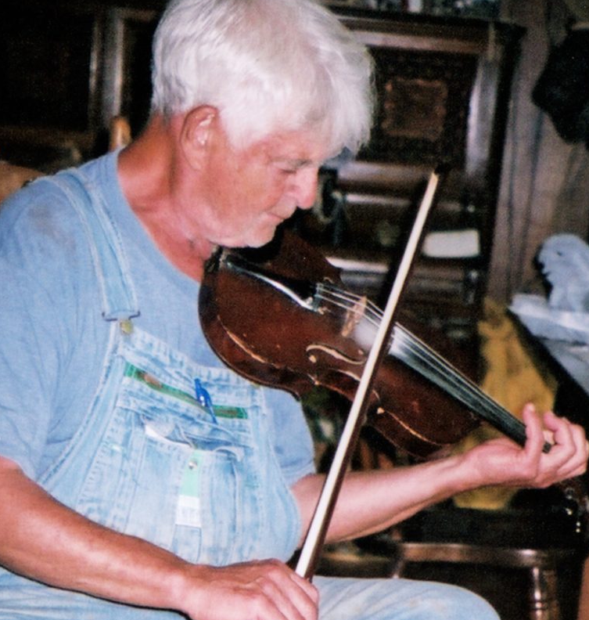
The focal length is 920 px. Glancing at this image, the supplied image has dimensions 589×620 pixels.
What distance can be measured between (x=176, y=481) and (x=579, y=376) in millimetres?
760

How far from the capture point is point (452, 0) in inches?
139

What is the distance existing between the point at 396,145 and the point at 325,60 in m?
2.14

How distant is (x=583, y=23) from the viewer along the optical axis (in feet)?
11.1

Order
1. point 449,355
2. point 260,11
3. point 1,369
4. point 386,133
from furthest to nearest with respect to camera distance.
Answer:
point 386,133 > point 449,355 > point 260,11 > point 1,369

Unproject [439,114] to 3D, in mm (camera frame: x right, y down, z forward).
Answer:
(503, -679, 3222)

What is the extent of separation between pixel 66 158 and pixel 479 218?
4.70 feet

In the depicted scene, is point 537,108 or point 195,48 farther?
point 537,108

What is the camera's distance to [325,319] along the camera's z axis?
1376 mm

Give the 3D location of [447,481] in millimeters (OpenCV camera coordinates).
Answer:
(210, 235, 1277)

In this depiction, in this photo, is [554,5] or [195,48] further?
[554,5]

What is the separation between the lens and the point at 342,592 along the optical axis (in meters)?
1.19

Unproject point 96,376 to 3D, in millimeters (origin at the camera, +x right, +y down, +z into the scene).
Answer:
(-224, 76, 1036)

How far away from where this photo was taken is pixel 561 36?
359 cm

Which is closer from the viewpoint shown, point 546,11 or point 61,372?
point 61,372

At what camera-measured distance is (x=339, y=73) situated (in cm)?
116

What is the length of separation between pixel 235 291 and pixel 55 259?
0.30 meters

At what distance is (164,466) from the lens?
3.47 feet

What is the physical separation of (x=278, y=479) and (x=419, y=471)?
219mm

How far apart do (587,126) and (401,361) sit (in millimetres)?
2364

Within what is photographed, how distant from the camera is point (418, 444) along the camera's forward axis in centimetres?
141

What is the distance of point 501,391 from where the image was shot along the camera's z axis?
3030 millimetres

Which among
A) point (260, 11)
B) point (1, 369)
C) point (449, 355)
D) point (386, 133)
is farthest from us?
point (386, 133)
